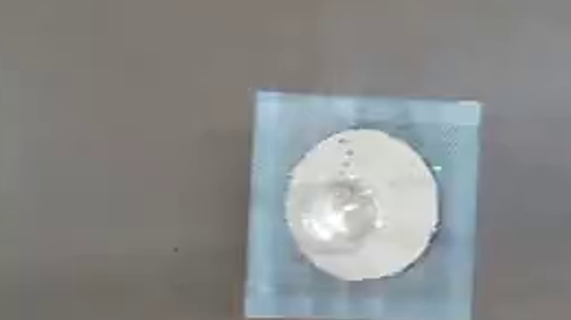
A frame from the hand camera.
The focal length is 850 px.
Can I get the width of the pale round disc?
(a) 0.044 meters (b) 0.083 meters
b
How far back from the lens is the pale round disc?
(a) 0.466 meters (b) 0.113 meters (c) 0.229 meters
a
